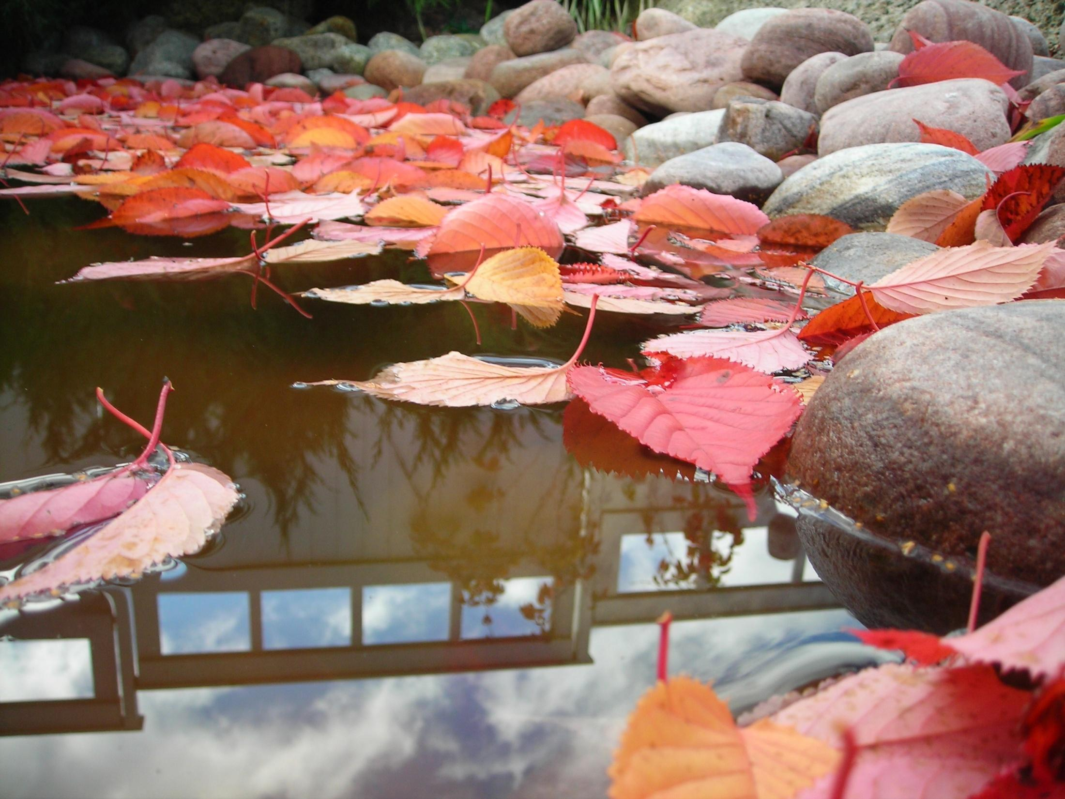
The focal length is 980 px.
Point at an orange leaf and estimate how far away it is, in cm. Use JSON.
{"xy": [848, 321], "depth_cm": 36.2}
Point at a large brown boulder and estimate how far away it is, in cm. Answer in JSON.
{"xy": [677, 70], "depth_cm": 121.5}
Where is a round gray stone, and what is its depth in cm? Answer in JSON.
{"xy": [875, 182], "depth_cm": 59.2}
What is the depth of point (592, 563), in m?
0.25
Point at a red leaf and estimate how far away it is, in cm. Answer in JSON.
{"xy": [695, 411], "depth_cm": 28.1}
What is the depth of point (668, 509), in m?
0.27
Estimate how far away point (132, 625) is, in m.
0.22
